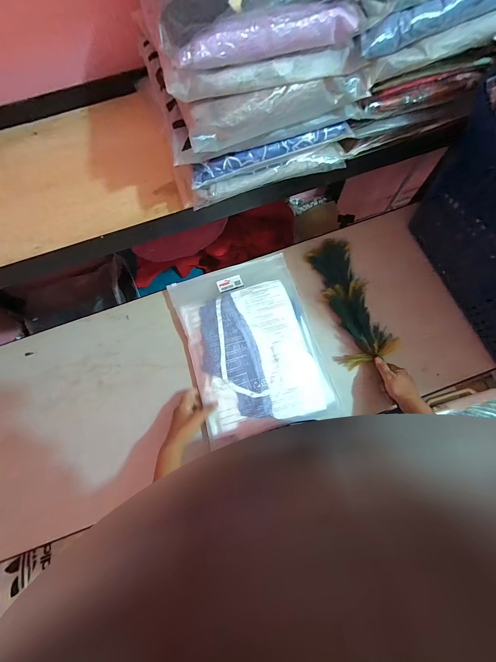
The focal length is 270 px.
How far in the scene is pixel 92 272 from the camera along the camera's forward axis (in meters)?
1.136

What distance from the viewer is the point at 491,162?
1.382ft

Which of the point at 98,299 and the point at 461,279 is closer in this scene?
the point at 461,279

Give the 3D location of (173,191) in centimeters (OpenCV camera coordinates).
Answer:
(-15.1, -28.2, 53.9)

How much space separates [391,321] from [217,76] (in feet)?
2.173

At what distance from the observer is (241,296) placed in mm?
624

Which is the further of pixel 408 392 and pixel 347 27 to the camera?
pixel 408 392

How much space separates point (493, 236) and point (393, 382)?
1.014 feet

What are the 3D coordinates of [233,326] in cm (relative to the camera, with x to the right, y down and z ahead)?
(-3.4, -0.9, 59.8)

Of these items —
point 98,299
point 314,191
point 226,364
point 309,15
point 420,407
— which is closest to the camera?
point 309,15

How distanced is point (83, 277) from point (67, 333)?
2.018 ft

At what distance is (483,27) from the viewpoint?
35.2cm

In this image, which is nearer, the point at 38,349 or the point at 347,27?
the point at 347,27

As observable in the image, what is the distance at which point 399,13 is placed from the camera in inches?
13.20

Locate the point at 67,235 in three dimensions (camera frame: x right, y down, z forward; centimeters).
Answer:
(-35.0, -18.5, 51.4)

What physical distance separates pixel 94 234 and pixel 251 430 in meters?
0.494

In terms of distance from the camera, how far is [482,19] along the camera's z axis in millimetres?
354

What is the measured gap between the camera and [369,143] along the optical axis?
50.1cm

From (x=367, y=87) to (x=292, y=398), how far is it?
534 millimetres

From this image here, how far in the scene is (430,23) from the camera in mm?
342

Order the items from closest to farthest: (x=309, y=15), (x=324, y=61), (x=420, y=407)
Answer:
(x=309, y=15) → (x=324, y=61) → (x=420, y=407)

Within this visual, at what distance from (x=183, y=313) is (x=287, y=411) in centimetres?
32.1

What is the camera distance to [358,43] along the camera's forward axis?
358 millimetres
